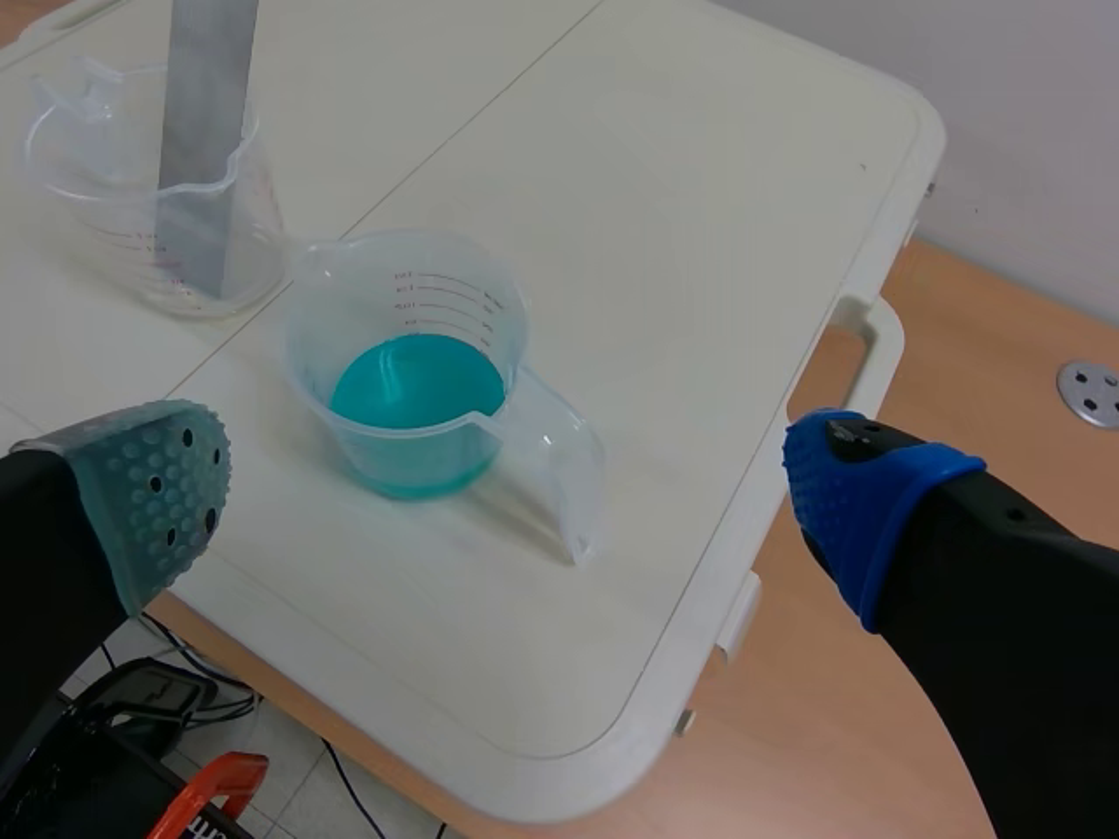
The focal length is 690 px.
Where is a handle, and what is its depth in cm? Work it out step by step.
Position in the image: (577, 481)
Endpoints: (534, 477), (595, 434)
Size in the image = √((595 − 534)² + (477 − 434)²) = 75 px
Physical size ≈ 3.6 cm
Depth = focal length × physical size / size in the image = 690 × 3.6 / 75 = 33.1 cm
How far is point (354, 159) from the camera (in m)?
0.406
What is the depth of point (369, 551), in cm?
29.8
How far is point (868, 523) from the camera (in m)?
0.096
